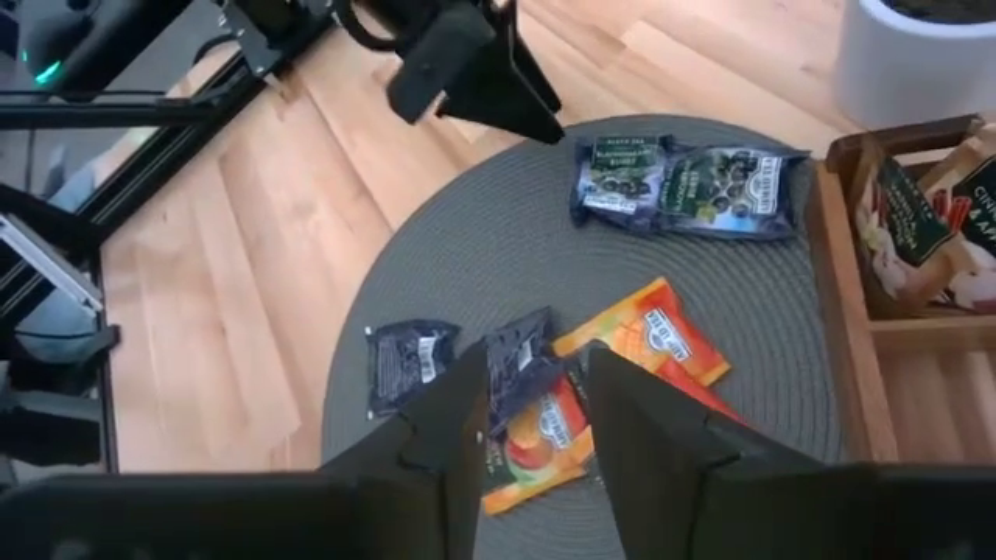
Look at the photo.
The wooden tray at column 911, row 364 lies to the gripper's right.
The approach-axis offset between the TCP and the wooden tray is 0.102 m.
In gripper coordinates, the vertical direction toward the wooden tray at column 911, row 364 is down.
